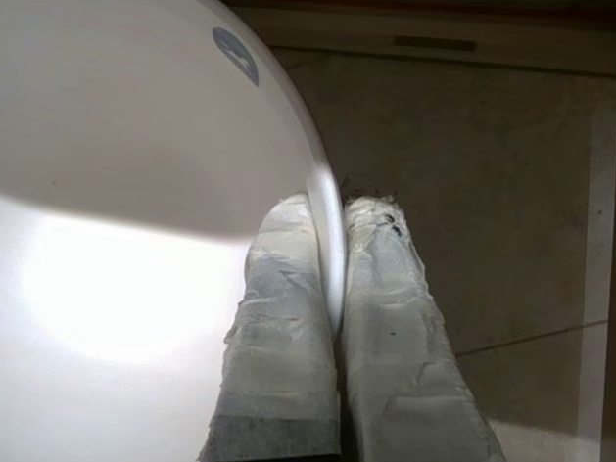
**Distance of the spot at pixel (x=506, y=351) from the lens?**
Looks like 63.2 centimetres.

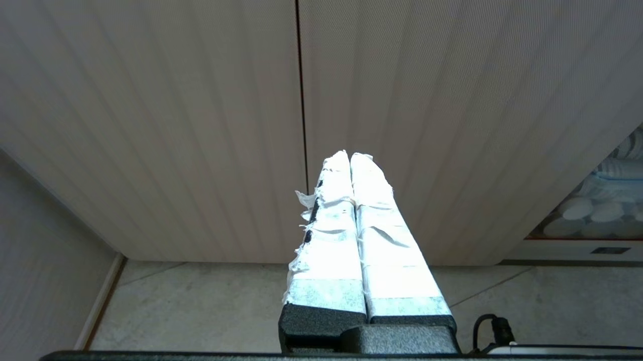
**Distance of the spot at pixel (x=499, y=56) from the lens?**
Looks like 32.6 centimetres.

